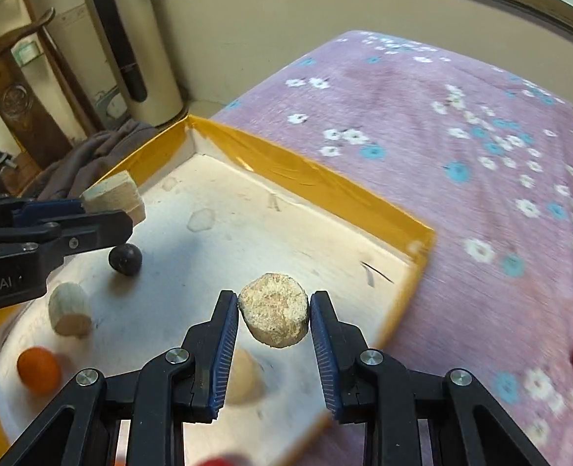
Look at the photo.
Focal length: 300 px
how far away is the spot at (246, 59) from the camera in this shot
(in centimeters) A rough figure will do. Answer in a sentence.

Judging by eye, the spot at (246, 59) is 141 cm from the camera.

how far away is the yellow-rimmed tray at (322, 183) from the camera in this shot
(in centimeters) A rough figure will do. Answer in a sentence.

Judging by eye, the yellow-rimmed tray at (322, 183) is 21 cm from the camera.

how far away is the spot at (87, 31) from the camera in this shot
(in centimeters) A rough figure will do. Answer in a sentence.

Judging by eye, the spot at (87, 31) is 116 cm from the camera.

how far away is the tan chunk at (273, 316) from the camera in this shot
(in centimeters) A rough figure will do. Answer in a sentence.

Judging by eye, the tan chunk at (273, 316) is 12 cm from the camera.

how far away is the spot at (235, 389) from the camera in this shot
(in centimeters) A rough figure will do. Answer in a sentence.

Judging by eye, the spot at (235, 389) is 13 cm from the camera.

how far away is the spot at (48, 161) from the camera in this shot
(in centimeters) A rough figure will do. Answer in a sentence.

Judging by eye, the spot at (48, 161) is 63 cm from the camera.

